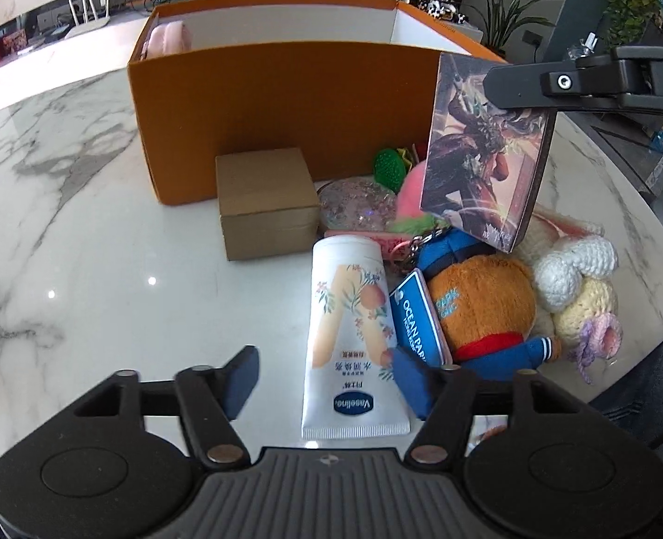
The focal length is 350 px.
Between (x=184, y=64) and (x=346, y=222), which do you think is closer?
(x=184, y=64)

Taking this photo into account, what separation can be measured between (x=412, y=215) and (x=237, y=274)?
0.119 metres

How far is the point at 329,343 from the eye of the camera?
175mm

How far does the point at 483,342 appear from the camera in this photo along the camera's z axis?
156mm

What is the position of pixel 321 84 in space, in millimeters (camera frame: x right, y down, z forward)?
(-6, -120, 203)

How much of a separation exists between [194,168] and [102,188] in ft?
0.349

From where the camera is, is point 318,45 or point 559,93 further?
point 318,45

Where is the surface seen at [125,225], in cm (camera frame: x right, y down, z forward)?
(-15.6, -3.3, 22.9)

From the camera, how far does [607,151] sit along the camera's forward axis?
148.5 centimetres

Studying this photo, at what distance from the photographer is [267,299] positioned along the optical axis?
0.211 meters

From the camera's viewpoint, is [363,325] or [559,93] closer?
[559,93]

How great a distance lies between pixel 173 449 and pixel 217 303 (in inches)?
6.06

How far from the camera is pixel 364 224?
24.2 centimetres

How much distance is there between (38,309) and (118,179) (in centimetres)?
13.4

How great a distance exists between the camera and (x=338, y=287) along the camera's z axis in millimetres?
189

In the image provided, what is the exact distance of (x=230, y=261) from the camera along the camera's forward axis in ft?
0.733

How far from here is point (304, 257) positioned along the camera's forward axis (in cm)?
23.3

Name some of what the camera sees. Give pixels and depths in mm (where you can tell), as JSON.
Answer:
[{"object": "clear glitter ball", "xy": [357, 203]}, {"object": "card box", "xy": [479, 164], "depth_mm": 145}, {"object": "orange box", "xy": [280, 112], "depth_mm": 211}, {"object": "small brown carton", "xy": [266, 203], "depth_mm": 196}, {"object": "orange plush toy", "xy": [484, 308], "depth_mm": 159}, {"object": "blue tag", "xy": [419, 327], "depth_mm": 175}]
